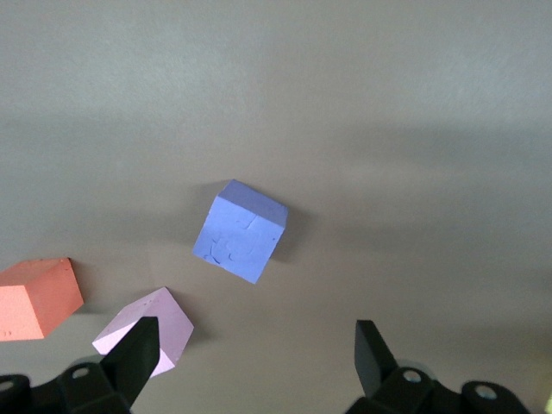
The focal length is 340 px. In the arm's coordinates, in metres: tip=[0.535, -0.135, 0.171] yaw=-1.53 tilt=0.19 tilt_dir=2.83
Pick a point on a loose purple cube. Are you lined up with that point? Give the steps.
Loose purple cube: pixel (240, 231)
Going straight down, the gripper lands at: (275, 247)
Gap right in the picture ~ -0.028 m
Gap up in the picture ~ 0.014 m
Picture right, in the arm's axes = (cos(yaw), sin(yaw)) = (cos(-1.53), sin(-1.53)) = (0.041, -0.999)
Picture up, in the arm's axes = (-sin(yaw), cos(yaw)) = (0.999, 0.041)
Move = gap right * picture right + gap up * picture up = -0.028 * (0.041, -0.999) + 0.014 * (0.999, 0.041) = (0.013, 0.029) m
Goal = tip + move = (0.535, -0.135) + (0.013, 0.029) = (0.548, -0.106) m
Length of the move = sqrt(0.013**2 + 0.029**2) = 0.032 m
Lined up (within 0.02 m)? 0.032 >= 0.02, so no
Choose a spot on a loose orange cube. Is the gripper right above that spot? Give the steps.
Loose orange cube: pixel (39, 297)
Going straight down, the gripper lands at: (275, 247)
Gap right in the picture ~ -0.233 m
Gap up in the picture ~ -0.059 m
Picture right, in the arm's axes = (cos(yaw), sin(yaw)) = (cos(-1.53), sin(-1.53)) = (0.041, -0.999)
Picture up, in the arm's axes = (-sin(yaw), cos(yaw)) = (0.999, 0.041)
Move = gap right * picture right + gap up * picture up = -0.233 * (0.041, -0.999) + (-0.059) * (0.999, 0.041) = (-0.068, 0.230) m
Goal = tip + move = (0.535, -0.135) + (-0.068, 0.230) = (0.467, 0.095) m
Length of the move = sqrt((-0.068)**2 + 0.230**2) = 0.240 m
Lined up (within 0.02 m)? 0.240 >= 0.02, so no
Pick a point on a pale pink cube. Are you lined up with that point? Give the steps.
Pale pink cube: pixel (172, 324)
Going straight down, the gripper lands at: (275, 247)
Gap right in the picture ~ -0.113 m
Gap up in the picture ~ -0.100 m
Picture right, in the arm's axes = (cos(yaw), sin(yaw)) = (cos(-1.53), sin(-1.53)) = (0.041, -0.999)
Picture up, in the arm's axes = (-sin(yaw), cos(yaw)) = (0.999, 0.041)
Move = gap right * picture right + gap up * picture up = -0.113 * (0.041, -0.999) + (-0.100) * (0.999, 0.041) = (-0.105, 0.109) m
Goal = tip + move = (0.535, -0.135) + (-0.105, 0.109) = (0.430, -0.026) m
Length of the move = sqrt((-0.105)**2 + 0.109**2) = 0.151 m
Lined up (within 0.02 m)? 0.151 >= 0.02, so no
